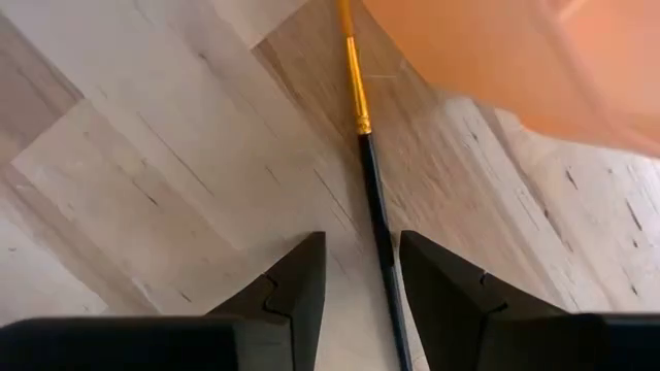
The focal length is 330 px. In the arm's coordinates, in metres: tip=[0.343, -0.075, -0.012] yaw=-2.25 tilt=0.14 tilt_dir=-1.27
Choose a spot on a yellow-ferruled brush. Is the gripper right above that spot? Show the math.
Yellow-ferruled brush: pixel (367, 150)
Spot straight below the gripper: (368, 242)
Gap right in the image ≈ -0.002 m
Gap up in the image ≈ 0.031 m
Image right, in the arm's axes = (cos(yaw), sin(yaw)) = (cos(-2.25), sin(-2.25)) = (-0.628, -0.778)
Image up, in the arm's axes = (-sin(yaw), cos(yaw)) = (0.778, -0.628)
Move = gap right · image right + gap up · image up = -0.002 · (-0.628, -0.778) + 0.031 · (0.778, -0.628) = (0.025, -0.018) m
New position = tip + move = (0.343, -0.075) + (0.025, -0.018) = (0.368, -0.093) m
Distance to move = √(0.025² + (-0.018)²) = 0.031 m
Lined up (within 0.02 m)? 0.031 ≥ 0.02, so no
